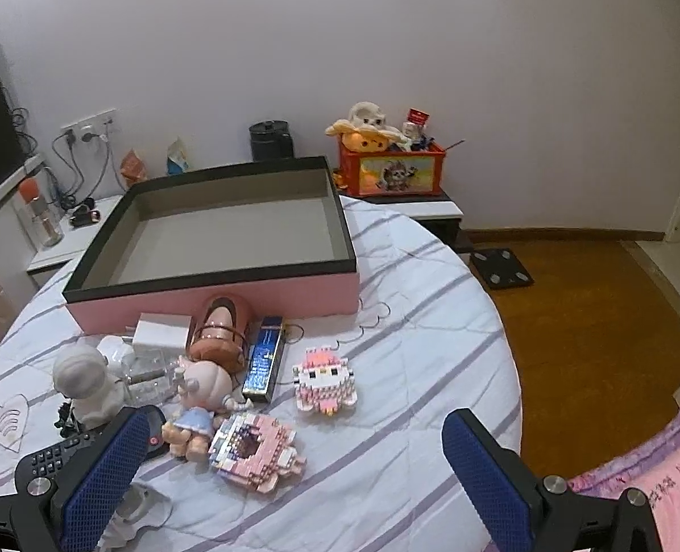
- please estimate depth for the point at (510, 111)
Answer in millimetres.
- The range from the camera to the point at (510, 111) is 1231 mm.
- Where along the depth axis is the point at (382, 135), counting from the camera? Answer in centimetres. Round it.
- The camera is separated from the point at (382, 135) by 97 cm.
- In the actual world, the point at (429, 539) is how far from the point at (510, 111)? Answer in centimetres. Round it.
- The real-world distance between the point at (429, 539) and the point at (510, 111) is approximately 152 cm.
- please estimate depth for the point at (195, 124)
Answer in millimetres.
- Relative to the camera, the point at (195, 124) sits at a depth of 1070 mm.
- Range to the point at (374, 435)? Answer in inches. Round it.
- Measured from the camera, the point at (374, 435) is 9 in away.
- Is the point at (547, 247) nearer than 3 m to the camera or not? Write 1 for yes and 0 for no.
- 1
